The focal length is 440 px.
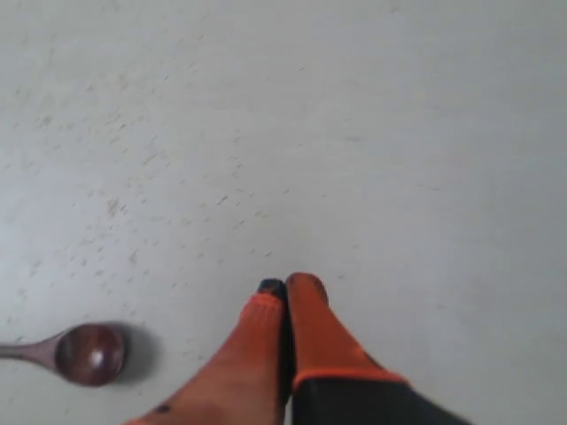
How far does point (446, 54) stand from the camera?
0.297 m

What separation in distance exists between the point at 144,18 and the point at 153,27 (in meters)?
0.011

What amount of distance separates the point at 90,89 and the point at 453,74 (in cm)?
26.2

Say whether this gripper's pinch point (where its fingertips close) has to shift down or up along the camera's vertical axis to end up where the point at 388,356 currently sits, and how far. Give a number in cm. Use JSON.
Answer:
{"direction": "down", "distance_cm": 6.4}

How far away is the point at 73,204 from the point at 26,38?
0.487 ft

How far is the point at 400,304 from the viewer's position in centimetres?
26.8

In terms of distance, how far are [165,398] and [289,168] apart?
0.552 feet

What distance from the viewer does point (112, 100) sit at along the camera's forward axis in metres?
0.329

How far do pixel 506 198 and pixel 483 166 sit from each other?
24 millimetres

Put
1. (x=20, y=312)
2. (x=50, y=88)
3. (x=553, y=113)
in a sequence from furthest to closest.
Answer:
(x=50, y=88) > (x=20, y=312) > (x=553, y=113)

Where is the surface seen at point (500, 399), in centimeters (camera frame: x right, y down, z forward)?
(12.4, 11.7, 25.0)

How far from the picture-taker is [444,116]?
0.288 m

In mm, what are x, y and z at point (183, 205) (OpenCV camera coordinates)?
(-68, 8, 302)

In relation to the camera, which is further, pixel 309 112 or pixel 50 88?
pixel 50 88

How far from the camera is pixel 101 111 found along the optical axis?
0.328 metres

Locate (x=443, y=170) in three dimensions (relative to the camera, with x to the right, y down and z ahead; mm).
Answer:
(103, -15, 281)

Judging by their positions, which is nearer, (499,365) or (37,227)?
(499,365)

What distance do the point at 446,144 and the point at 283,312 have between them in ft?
0.728

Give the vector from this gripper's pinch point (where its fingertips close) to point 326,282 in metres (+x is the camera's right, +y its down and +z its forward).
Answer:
(0.027, 0.023, 0.158)

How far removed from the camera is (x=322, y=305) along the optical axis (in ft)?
0.324

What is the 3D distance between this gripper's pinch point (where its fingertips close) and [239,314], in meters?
0.171

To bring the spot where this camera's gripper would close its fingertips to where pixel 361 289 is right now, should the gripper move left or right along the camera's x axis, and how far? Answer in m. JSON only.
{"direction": "right", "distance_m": 0.048}

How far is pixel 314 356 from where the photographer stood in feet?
0.259

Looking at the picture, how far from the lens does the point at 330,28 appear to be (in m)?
0.314

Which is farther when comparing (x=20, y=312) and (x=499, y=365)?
(x=20, y=312)

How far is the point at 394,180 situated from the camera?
284 millimetres

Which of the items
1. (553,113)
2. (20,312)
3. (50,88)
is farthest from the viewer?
(50,88)
